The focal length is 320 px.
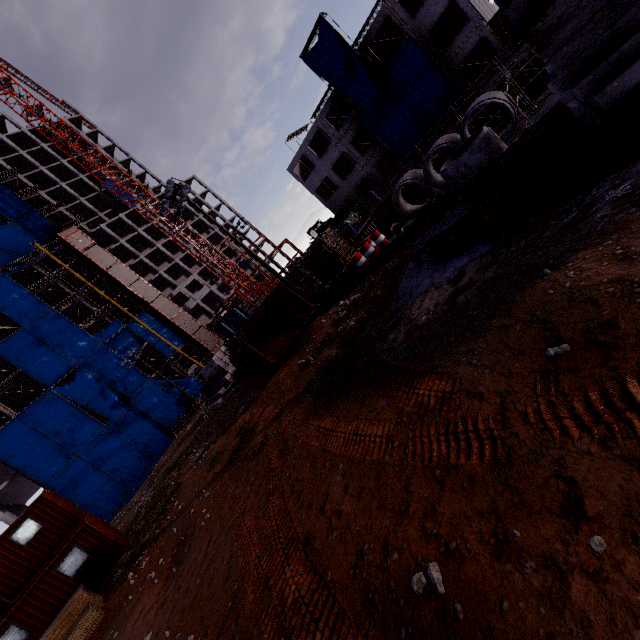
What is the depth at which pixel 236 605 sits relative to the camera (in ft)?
17.7

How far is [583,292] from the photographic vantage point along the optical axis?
3.64 m

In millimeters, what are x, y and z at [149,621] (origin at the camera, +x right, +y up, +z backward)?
(-4081, -7217, -7660)

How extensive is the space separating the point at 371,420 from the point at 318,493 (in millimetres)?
1557

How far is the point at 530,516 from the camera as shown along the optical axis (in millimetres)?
2684

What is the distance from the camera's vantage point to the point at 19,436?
3688 cm

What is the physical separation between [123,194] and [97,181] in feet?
30.3

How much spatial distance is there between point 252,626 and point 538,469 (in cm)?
469

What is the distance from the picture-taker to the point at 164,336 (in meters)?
50.3

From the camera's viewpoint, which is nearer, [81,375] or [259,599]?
[259,599]

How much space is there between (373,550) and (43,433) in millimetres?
49152

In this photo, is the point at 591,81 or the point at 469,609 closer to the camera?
the point at 469,609

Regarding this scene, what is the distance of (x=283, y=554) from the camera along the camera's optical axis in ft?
16.9

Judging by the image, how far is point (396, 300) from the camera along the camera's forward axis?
9133mm

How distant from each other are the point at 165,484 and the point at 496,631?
22.7m

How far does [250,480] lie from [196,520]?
10.2 feet

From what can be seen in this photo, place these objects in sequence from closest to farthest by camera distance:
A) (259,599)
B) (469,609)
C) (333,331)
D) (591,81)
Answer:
(469,609) < (259,599) < (591,81) < (333,331)

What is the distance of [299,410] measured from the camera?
30.6 ft

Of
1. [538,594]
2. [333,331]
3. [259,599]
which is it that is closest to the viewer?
[538,594]

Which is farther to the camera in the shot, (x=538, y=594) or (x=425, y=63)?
(x=425, y=63)

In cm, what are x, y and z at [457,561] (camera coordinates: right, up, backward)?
(121, -212, -281)

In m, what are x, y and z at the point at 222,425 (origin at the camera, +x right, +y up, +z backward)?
(-5.67, -6.13, -18.59)

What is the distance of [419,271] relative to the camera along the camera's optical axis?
364 inches
